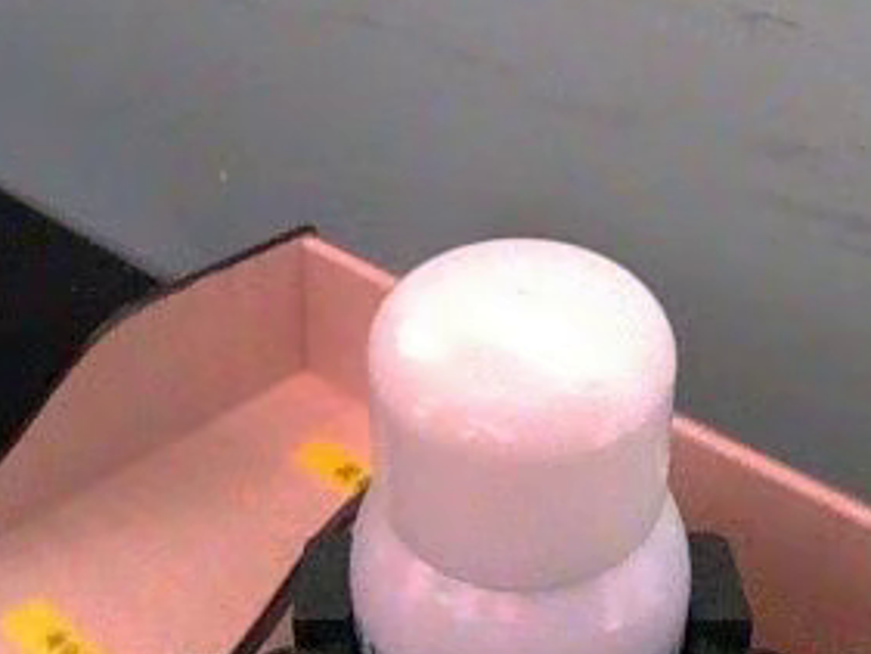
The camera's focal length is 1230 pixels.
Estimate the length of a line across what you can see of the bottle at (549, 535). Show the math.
Actual span ≈ 3.8 cm
Edges: (353, 543), (684, 530)
Span in the image = √((684 − 353)² + (543 − 530)²) = 331 px
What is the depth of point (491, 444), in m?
0.118
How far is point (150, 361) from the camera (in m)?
0.388
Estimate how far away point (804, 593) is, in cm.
32.0
